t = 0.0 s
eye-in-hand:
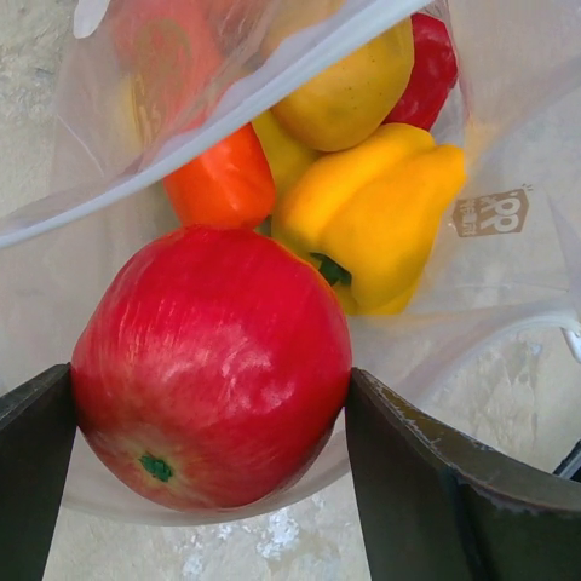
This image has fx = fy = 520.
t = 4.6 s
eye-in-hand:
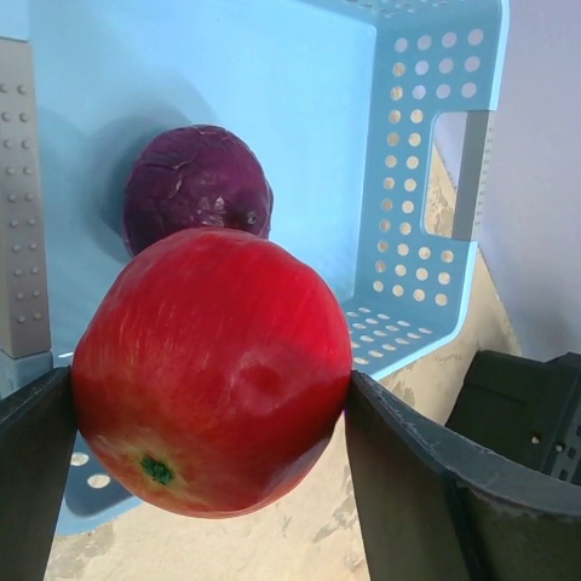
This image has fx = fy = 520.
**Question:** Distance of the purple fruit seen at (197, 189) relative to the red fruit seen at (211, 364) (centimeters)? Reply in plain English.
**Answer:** The distance is about 11.1 cm.

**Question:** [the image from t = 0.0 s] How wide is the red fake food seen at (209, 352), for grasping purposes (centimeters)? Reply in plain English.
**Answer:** roughly 6.6 cm

